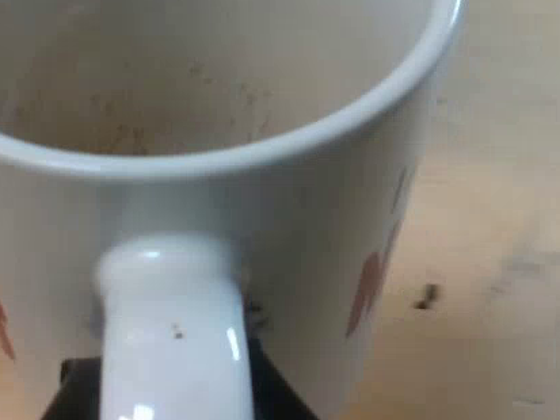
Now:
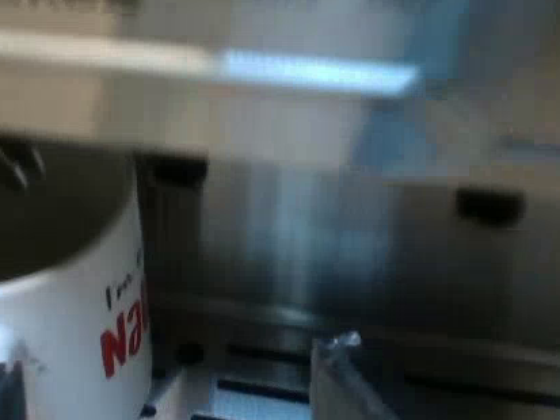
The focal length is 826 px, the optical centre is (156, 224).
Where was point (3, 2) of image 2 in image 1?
out of view
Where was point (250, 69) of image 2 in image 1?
out of view
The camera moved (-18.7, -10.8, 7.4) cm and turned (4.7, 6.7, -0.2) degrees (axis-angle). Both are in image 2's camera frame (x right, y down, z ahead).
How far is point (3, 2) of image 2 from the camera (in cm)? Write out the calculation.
Same point in image 1: out of view, so can't triangulate
Depth by eye ≈ 11.0 cm
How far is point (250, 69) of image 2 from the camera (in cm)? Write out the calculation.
Same point in image 1: out of view, so can't triangulate
Depth by eye ≈ 10.9 cm
